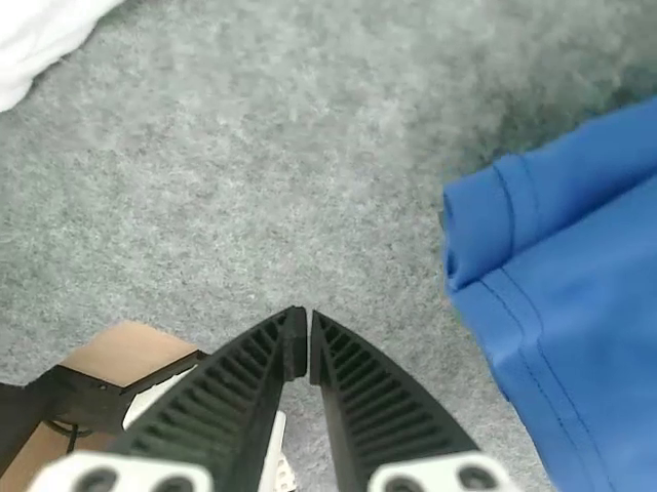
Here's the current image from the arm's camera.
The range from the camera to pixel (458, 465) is 8 cm.
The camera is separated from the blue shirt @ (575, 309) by 15 cm.
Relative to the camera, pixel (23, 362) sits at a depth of 23 cm.
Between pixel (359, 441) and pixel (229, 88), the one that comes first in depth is pixel (359, 441).
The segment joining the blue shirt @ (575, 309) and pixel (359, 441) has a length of 10 cm.
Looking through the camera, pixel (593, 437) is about 17 cm away.
